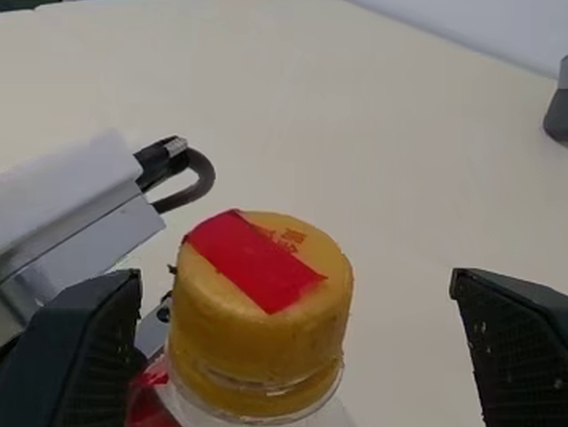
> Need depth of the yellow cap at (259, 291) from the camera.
9 cm
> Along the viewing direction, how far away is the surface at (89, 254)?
12 cm
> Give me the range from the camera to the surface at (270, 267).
10 cm
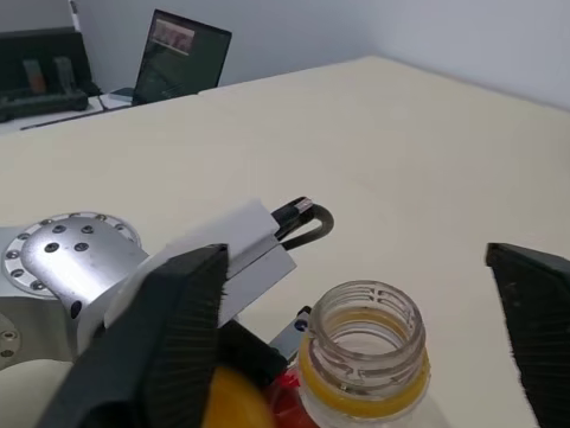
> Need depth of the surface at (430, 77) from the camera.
78 cm
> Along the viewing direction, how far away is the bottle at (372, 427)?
12 cm
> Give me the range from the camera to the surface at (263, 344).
18 cm
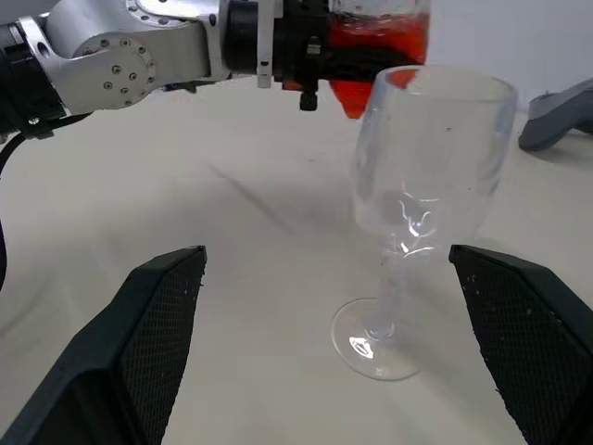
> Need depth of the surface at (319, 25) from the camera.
24 cm
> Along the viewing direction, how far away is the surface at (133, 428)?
6 cm
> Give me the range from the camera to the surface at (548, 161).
48 cm
